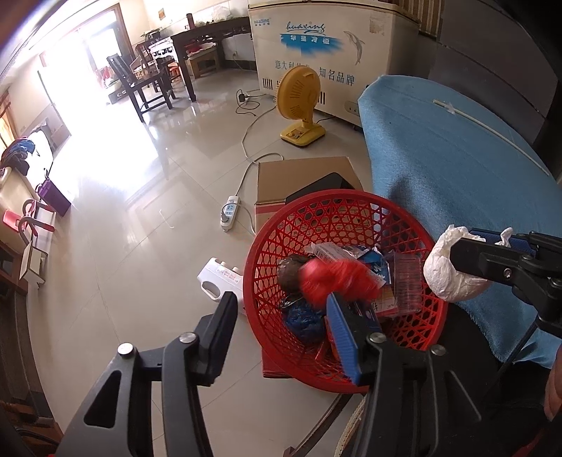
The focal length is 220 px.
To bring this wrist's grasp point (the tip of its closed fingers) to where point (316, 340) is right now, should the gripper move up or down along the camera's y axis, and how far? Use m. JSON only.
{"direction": "down", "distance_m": 0.089}

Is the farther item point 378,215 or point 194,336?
point 378,215

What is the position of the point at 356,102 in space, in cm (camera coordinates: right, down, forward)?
(43.8, -79.8, 99.9)

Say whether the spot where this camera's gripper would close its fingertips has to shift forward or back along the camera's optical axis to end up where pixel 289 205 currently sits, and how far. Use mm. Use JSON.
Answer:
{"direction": "forward", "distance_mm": 121}

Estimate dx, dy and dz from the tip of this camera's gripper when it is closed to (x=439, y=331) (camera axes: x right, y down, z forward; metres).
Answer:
(0.165, 0.058, 0.034)

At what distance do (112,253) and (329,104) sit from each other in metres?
1.54

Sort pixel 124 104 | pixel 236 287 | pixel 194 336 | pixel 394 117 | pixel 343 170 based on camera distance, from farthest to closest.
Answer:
pixel 124 104, pixel 236 287, pixel 343 170, pixel 394 117, pixel 194 336

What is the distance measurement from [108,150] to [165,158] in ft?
3.31

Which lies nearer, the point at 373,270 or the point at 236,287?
the point at 373,270

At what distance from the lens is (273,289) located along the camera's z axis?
0.909 ft

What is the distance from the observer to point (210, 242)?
34.76 inches

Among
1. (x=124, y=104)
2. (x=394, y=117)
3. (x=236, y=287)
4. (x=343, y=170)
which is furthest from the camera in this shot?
(x=124, y=104)

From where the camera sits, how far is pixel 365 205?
0.879 ft

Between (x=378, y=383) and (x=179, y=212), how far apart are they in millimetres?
1090

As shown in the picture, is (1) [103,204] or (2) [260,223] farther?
(1) [103,204]

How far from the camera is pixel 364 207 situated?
270 mm

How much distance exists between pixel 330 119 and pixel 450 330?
4.739 ft

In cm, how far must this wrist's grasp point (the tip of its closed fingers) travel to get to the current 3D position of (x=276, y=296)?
15.5

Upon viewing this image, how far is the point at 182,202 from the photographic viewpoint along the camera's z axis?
1016mm

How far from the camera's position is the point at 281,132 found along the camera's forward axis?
1222 millimetres

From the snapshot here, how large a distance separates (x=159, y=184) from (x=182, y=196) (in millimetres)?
247

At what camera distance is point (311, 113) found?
104.9 centimetres

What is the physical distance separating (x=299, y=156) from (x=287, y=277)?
97.2 cm

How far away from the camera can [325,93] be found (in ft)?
3.58

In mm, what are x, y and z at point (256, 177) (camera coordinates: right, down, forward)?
(-117, -320, 1043)

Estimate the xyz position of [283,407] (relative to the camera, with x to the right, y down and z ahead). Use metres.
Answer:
(0.010, 0.529, 0.543)

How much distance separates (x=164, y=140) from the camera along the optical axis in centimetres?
137.3
